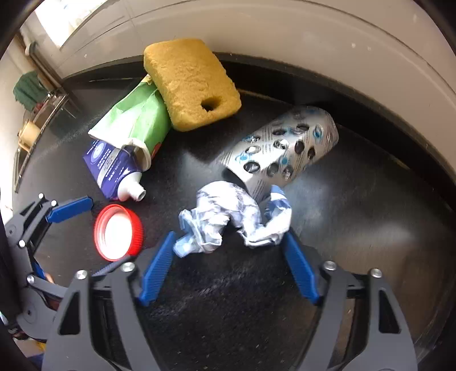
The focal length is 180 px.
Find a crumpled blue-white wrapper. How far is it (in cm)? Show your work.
Pixel: (230, 216)
Endpoints: (179, 221), (289, 207)
Span in pixels = sqrt((289 - 179)^2 + (221 - 207)^2) = 111 px
Real span: about 7.2 cm
Depth = focal length * real span / span in pixels = 180 * 7.2 / 111 = 11.7 cm
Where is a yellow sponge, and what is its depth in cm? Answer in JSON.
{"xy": [191, 83], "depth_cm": 12.5}
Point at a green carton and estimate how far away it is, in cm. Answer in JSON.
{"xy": [136, 122], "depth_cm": 12.5}
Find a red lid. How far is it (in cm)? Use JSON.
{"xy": [118, 233], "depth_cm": 13.1}
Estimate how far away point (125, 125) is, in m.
0.128
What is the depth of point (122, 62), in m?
0.211
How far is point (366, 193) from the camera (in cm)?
12.2
